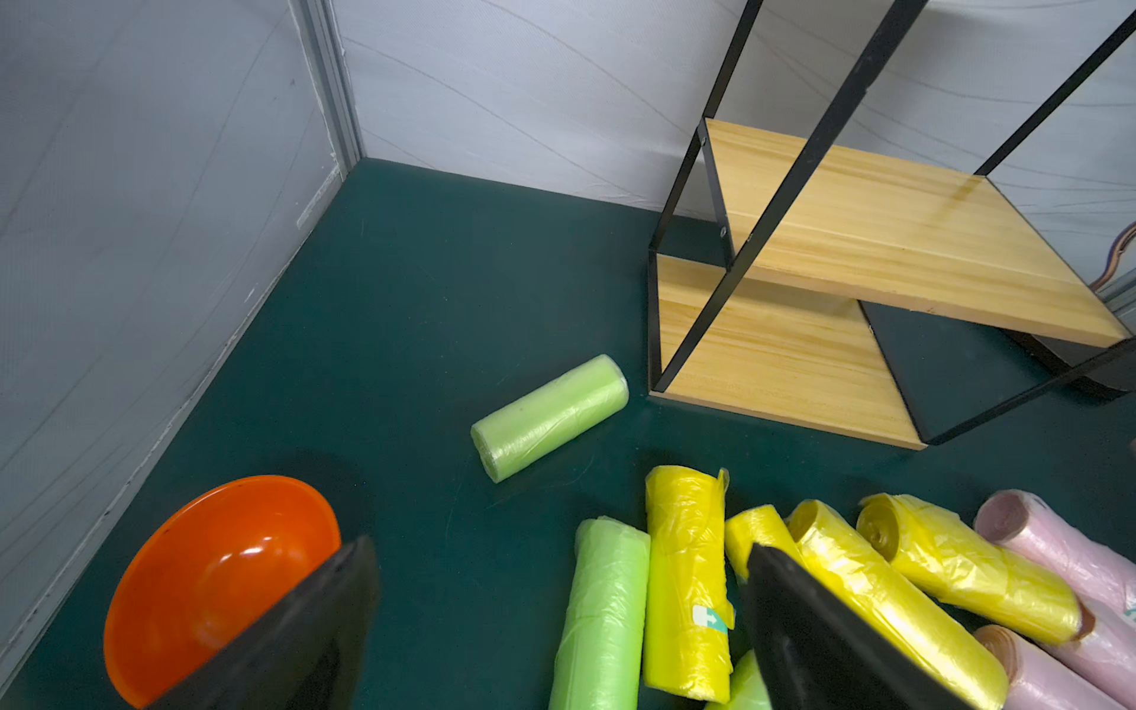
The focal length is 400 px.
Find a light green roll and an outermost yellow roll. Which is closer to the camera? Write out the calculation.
Light green roll: at (581, 397), depth ≈ 34.1 cm
Outermost yellow roll: at (688, 667), depth ≈ 23.9 cm
Comparison: 23.9 < 34.1
Closer: outermost yellow roll
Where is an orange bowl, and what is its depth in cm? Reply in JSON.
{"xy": [222, 560], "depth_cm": 25.4}
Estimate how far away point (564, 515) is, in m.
0.32
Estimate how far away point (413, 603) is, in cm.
27.7
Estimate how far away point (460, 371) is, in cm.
38.9
